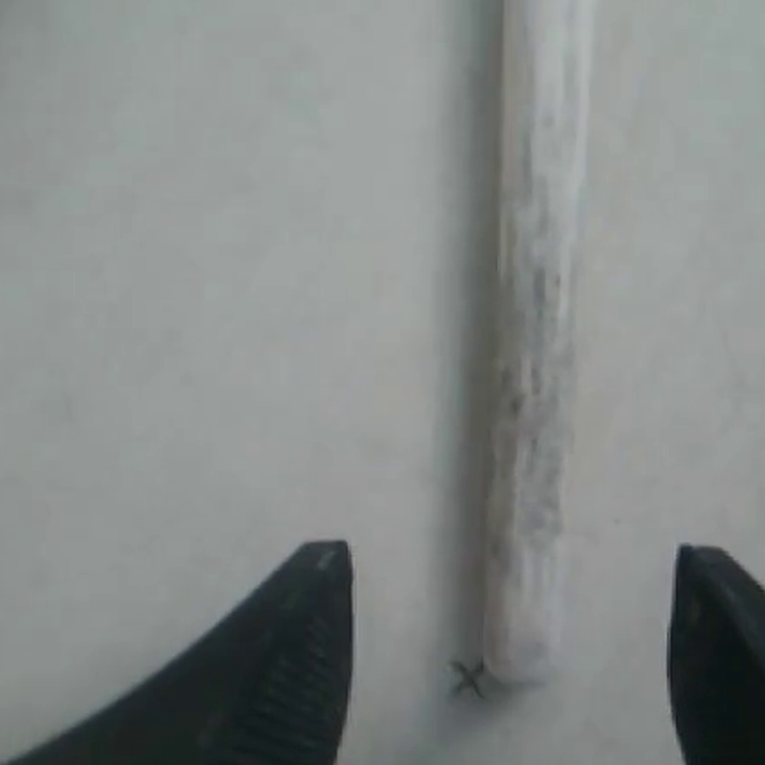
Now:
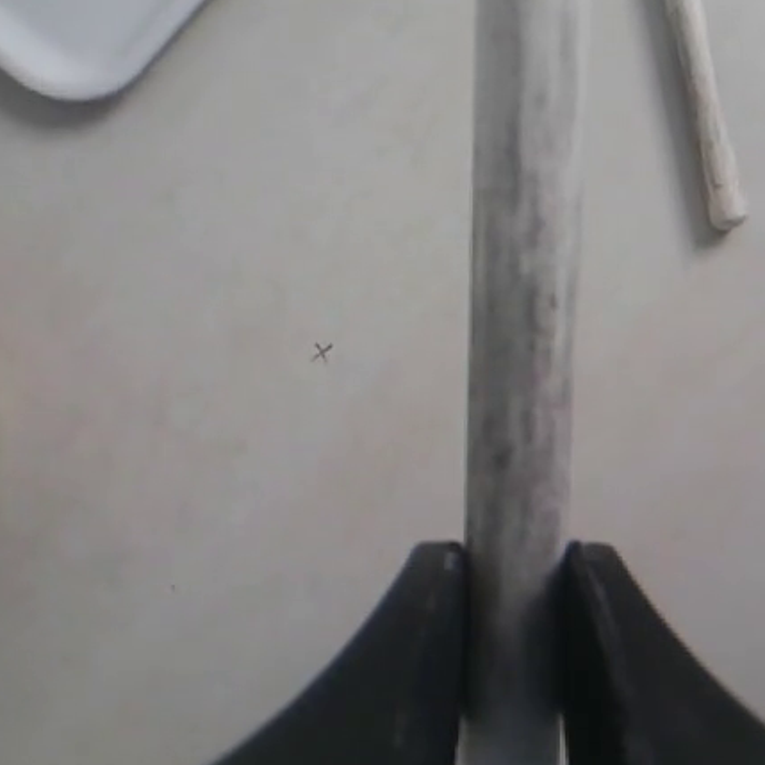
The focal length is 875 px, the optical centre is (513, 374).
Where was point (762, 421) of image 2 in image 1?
out of view
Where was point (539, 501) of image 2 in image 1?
moved
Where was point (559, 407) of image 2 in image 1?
moved
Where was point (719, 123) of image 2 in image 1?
out of view
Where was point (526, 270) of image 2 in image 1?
moved
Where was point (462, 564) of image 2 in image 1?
on the gripper
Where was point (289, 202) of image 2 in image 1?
[351, 372]
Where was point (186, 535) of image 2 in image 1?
out of view
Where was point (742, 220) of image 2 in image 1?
out of view
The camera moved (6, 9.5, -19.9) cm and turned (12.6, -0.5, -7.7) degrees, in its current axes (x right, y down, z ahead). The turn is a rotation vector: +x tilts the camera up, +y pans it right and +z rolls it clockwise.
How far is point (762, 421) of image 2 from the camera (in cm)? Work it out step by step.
Match in image 1: out of view, so can't triangulate
Estimated depth ≈ 35.7 cm
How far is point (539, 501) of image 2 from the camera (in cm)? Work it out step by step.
Match in image 1: it moved, so can't triangulate
Estimated depth ≈ 11.0 cm
